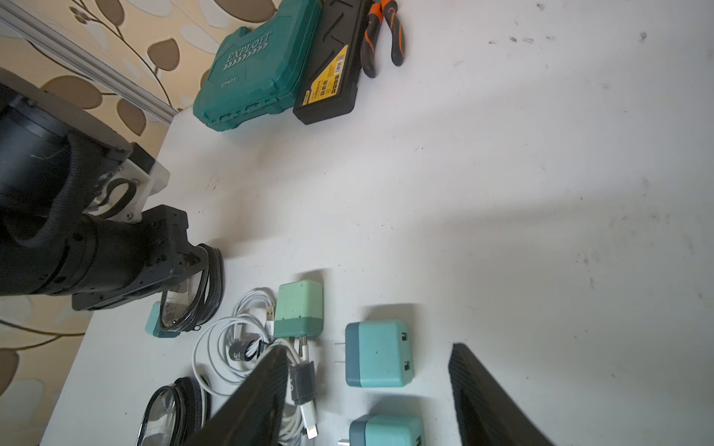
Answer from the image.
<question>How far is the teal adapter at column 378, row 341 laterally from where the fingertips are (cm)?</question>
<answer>1.0 centimeters to the right</answer>
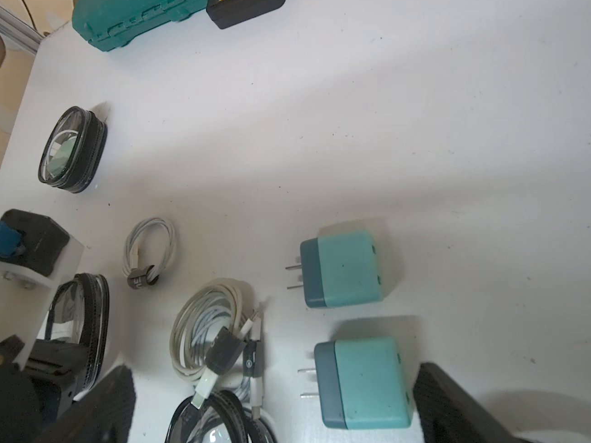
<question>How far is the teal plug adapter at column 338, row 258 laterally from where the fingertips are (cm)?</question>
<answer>4.3 centimeters to the right</answer>
